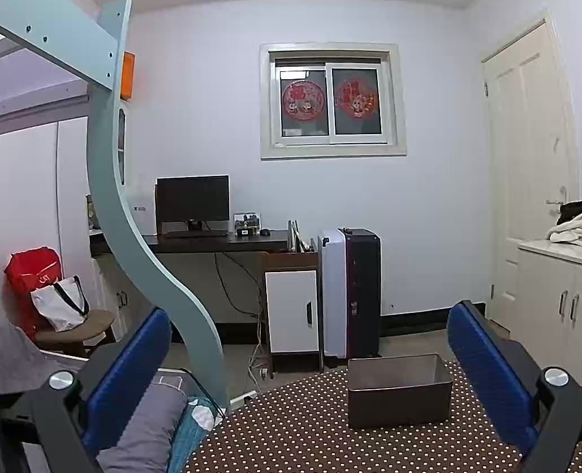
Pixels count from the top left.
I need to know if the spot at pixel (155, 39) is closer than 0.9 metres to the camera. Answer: No
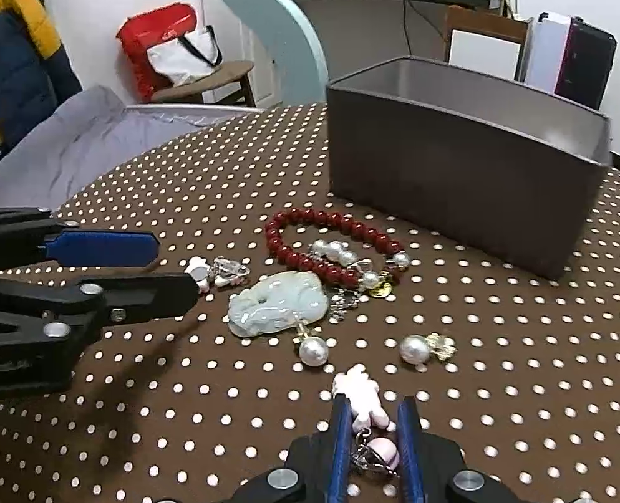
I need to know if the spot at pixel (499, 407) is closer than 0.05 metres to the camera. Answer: No
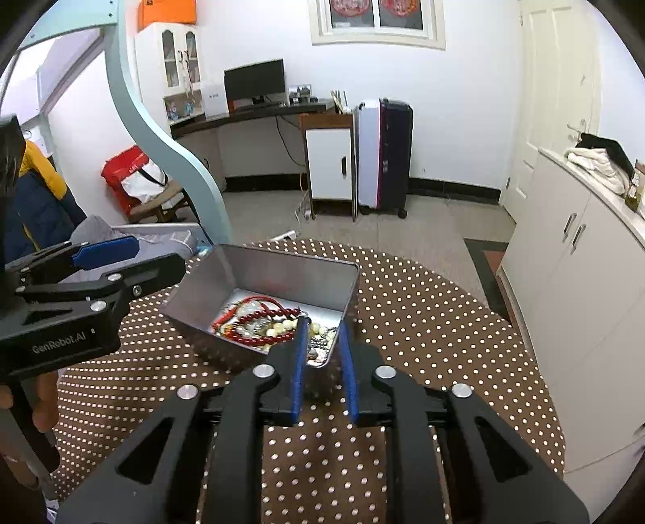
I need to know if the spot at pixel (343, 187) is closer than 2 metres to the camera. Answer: Yes
